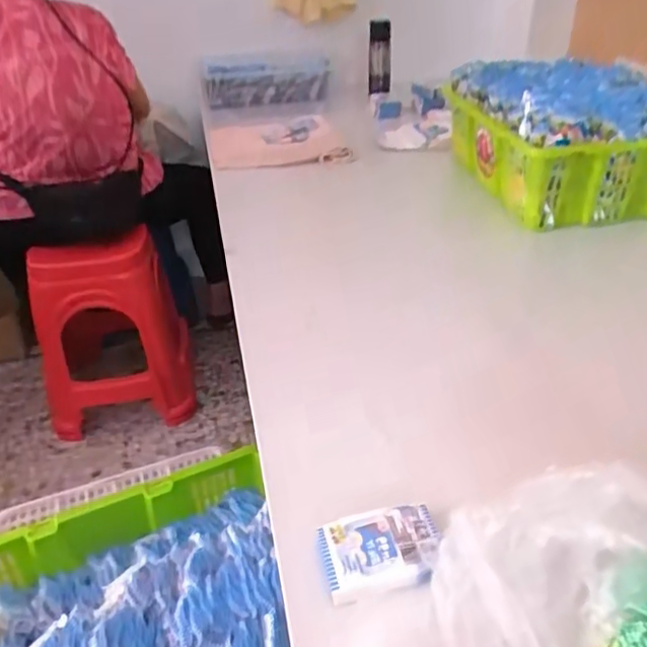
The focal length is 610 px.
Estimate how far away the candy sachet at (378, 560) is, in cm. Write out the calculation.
Endpoints: (322, 566), (439, 534)
True size ~ 10.5 cm
Size in pixels = sqrt((439 - 322)**2 + (566 - 534)**2) = 121 px
Depth = focal length * true size / size in pixels = 610 * 10.5 / 121 = 52.9 cm
